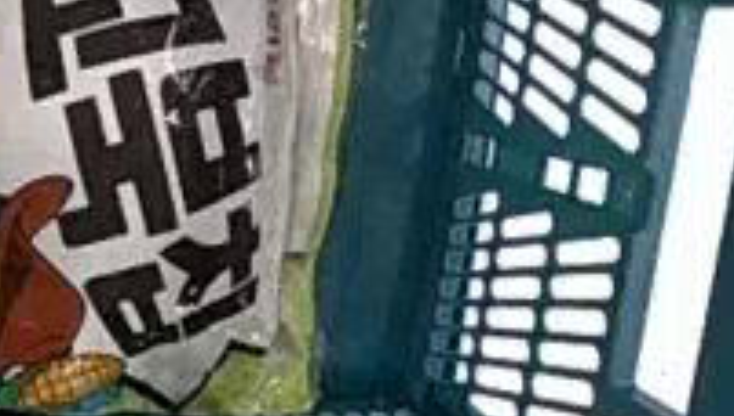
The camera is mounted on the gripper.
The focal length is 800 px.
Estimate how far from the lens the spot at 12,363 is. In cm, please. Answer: 19.2
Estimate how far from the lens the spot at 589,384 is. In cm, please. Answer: 20.3
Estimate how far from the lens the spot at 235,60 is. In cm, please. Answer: 20.4
